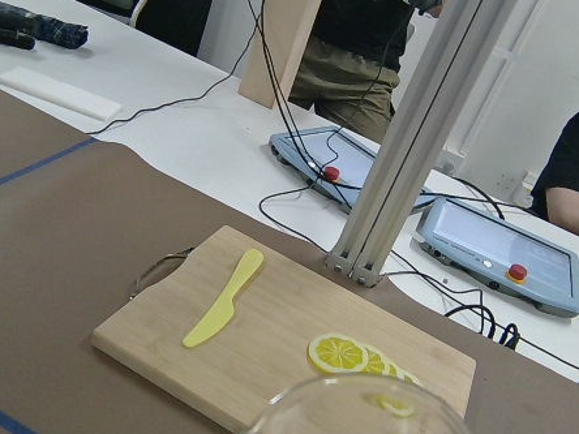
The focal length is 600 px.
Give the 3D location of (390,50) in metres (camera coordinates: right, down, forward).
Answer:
(0.290, -0.479, 1.708)

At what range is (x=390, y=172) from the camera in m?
0.662

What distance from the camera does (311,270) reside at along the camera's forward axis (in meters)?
0.720

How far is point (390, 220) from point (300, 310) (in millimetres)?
148

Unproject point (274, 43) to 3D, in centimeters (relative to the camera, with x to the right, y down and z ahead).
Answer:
(-3.3, -38.5, 132.7)

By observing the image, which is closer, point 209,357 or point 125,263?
point 209,357

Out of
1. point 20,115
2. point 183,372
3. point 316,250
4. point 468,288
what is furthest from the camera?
point 468,288

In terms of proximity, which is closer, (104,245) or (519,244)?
(104,245)

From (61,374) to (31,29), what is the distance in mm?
964

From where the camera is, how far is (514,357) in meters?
0.716

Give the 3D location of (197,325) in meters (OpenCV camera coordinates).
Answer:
(-0.087, 0.102, 0.575)

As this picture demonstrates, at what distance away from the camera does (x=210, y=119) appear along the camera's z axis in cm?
124.1

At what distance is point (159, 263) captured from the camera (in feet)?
2.162

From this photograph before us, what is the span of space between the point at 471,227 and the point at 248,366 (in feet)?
2.288

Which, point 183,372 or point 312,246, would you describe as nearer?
point 183,372

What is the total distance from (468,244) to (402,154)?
18.95 inches

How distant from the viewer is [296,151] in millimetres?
1166

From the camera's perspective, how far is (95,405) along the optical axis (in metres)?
0.497

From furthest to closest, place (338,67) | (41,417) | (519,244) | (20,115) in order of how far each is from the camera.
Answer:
1. (338,67)
2. (519,244)
3. (20,115)
4. (41,417)

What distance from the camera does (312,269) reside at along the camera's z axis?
724mm

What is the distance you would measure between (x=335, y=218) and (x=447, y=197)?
0.276 m

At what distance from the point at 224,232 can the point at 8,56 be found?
75.1 cm

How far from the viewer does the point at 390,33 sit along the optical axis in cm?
167.3
